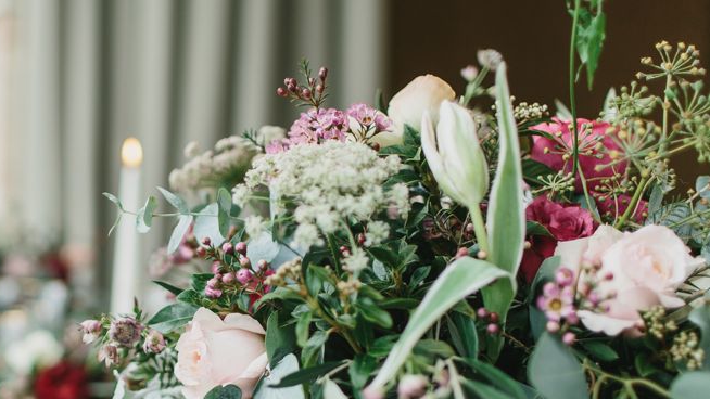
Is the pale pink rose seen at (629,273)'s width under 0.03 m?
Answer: no
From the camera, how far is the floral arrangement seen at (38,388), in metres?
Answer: 1.55 m
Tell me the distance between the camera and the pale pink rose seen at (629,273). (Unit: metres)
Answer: 0.79 m
